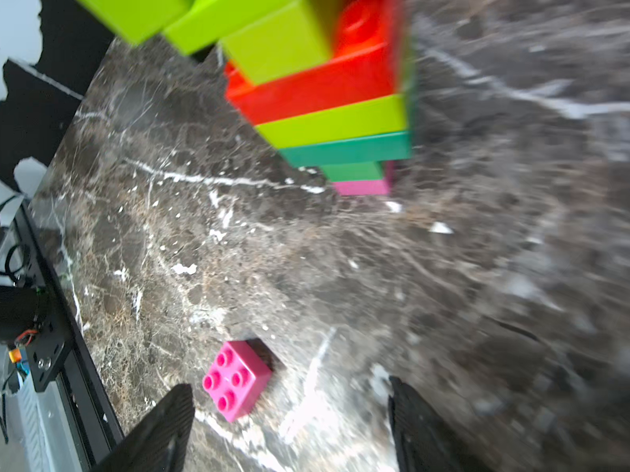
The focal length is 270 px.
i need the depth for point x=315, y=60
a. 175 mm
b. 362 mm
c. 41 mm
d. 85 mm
d. 85 mm
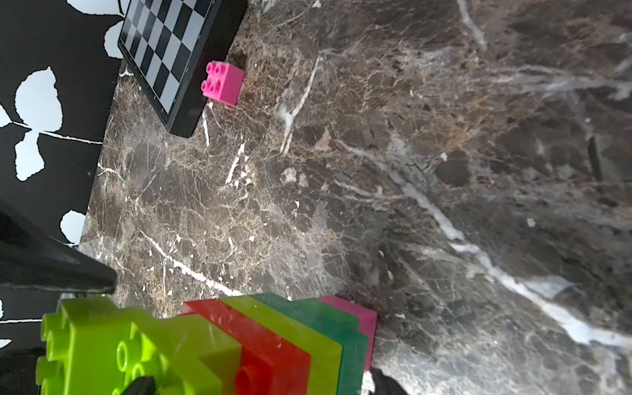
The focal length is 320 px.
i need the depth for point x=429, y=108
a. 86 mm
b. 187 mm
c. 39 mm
b. 187 mm
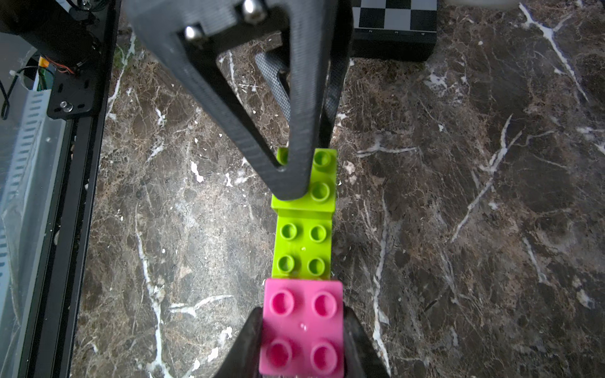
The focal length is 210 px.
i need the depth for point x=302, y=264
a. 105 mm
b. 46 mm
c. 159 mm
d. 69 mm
a. 105 mm
